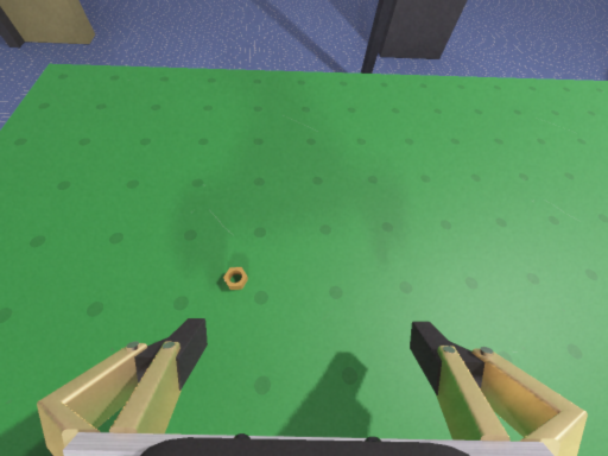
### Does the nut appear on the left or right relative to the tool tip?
Left.

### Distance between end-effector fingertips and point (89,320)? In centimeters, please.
13.1 cm.

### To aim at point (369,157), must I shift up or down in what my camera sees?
Up.

